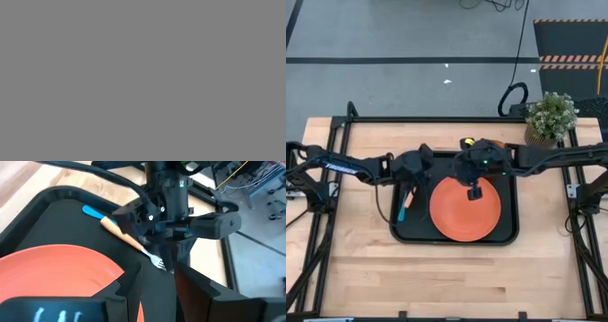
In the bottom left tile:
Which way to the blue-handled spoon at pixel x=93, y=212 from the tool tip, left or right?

left

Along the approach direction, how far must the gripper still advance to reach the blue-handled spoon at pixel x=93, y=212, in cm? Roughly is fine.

23

